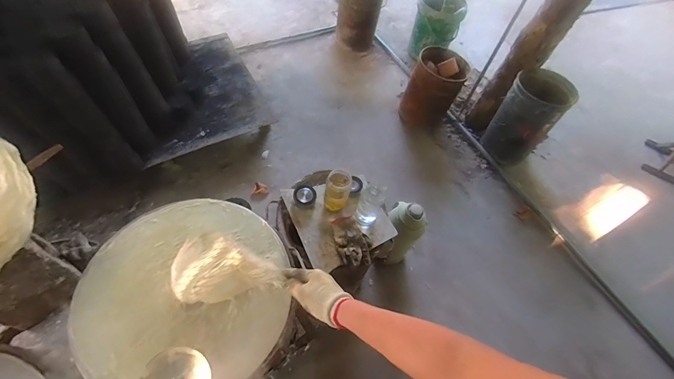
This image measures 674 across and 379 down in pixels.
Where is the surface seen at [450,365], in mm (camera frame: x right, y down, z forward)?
(138, 215, 401)

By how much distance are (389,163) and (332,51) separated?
1.027 metres

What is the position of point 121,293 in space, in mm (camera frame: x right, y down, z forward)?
(-407, 197, 623)

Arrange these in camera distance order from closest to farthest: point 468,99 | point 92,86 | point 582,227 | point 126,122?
point 92,86, point 126,122, point 582,227, point 468,99

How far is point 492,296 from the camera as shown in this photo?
5.186 ft

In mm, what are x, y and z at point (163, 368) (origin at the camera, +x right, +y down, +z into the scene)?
(-264, 273, 502)

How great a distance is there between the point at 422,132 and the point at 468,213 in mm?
591

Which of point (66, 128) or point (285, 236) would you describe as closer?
point (285, 236)

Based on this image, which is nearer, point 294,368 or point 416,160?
point 294,368

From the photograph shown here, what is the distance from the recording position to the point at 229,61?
2.069 meters

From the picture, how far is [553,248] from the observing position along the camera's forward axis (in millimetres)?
1740

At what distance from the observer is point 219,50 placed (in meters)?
2.108

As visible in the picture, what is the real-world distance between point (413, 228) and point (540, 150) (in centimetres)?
130.9

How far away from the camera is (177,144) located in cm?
162.4

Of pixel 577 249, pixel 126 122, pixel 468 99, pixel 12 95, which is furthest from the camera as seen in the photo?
pixel 468 99

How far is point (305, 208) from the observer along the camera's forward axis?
3.639 feet

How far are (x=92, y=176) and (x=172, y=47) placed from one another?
0.745 meters

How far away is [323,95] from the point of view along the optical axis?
7.036 ft

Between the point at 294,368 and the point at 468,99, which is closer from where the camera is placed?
the point at 294,368

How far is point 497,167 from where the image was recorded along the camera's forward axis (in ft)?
6.482

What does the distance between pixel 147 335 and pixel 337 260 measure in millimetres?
540

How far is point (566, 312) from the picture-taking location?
1585 millimetres

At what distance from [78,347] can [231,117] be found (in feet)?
4.502
